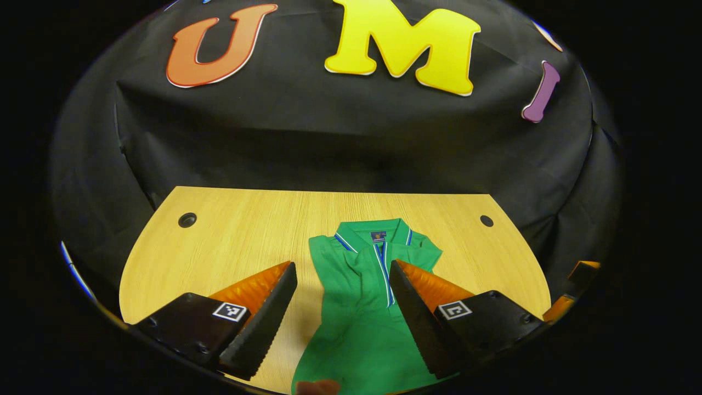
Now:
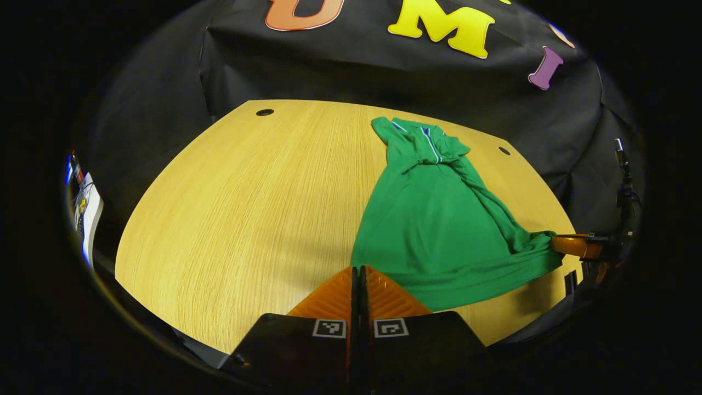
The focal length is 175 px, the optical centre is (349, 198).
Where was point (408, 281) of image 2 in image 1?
out of view
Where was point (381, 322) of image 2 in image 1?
on the gripper
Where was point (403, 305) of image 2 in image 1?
on the gripper
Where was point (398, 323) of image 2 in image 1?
on the gripper
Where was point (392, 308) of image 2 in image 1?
on the gripper
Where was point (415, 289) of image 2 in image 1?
out of view
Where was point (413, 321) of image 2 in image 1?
on the gripper
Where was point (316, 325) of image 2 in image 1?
on the gripper
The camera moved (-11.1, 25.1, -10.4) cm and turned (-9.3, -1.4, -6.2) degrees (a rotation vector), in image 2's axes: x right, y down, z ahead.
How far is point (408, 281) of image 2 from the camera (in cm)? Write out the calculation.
Match in image 1: out of view, so can't triangulate
Depth by eye ≈ 16.6 cm
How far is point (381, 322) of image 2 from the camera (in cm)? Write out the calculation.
Match in image 1: it moves with the camera, so can't triangulate
Depth by eye ≈ 6.3 cm
